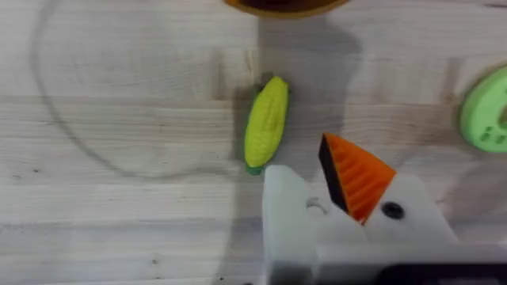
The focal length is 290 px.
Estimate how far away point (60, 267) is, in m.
0.317
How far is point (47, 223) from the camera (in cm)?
29.9
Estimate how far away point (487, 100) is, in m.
0.280
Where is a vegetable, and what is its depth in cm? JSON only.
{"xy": [265, 123], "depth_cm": 25.8}
